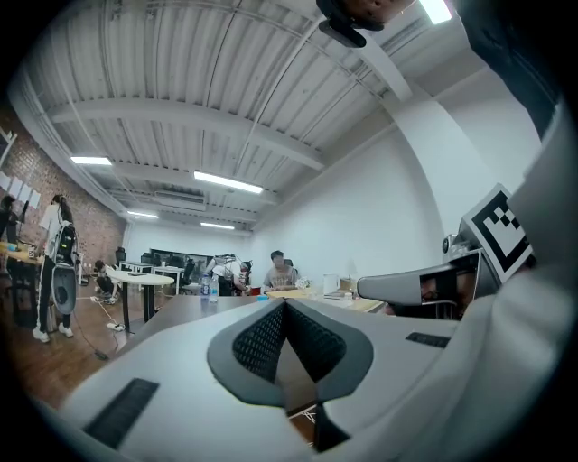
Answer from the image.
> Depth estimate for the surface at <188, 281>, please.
Approximately 3.64 m.
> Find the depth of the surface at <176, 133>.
The surface at <176, 133> sits about 1.67 m away.
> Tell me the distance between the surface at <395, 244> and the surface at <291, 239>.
I get 2.21 m.
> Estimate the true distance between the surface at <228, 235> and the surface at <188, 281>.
Best guess: 2.36 m.
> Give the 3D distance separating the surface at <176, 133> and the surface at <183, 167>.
It's about 1.01 m.
